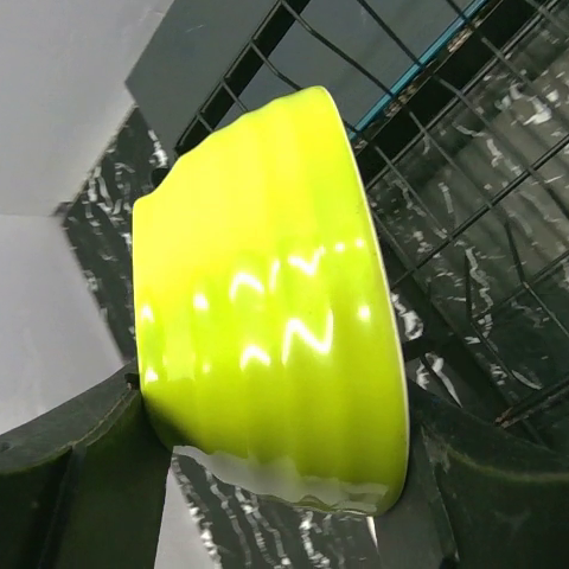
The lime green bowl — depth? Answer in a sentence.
The depth of the lime green bowl is 9.2 cm.
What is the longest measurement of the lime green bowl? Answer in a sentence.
The longest side of the lime green bowl is approximately 8.3 cm.
